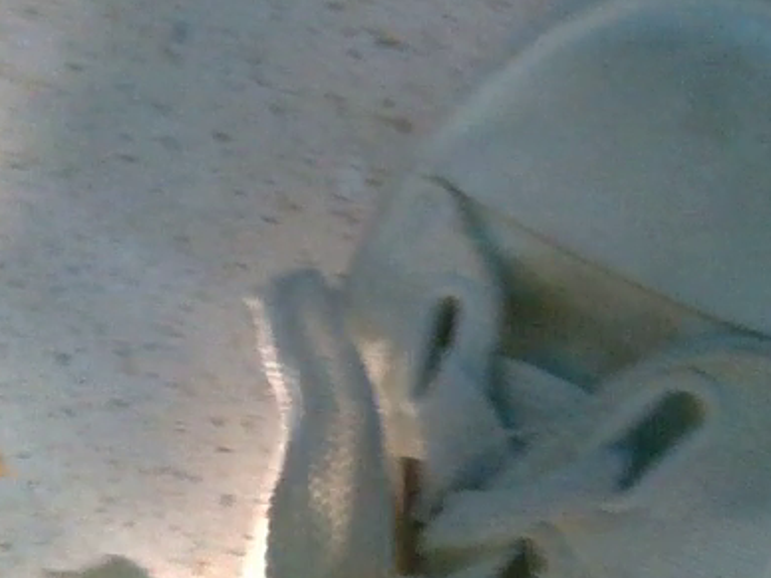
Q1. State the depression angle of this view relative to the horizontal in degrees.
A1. 59°

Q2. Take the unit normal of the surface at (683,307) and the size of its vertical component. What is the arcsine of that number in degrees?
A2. 80°

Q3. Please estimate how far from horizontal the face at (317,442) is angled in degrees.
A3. 49°

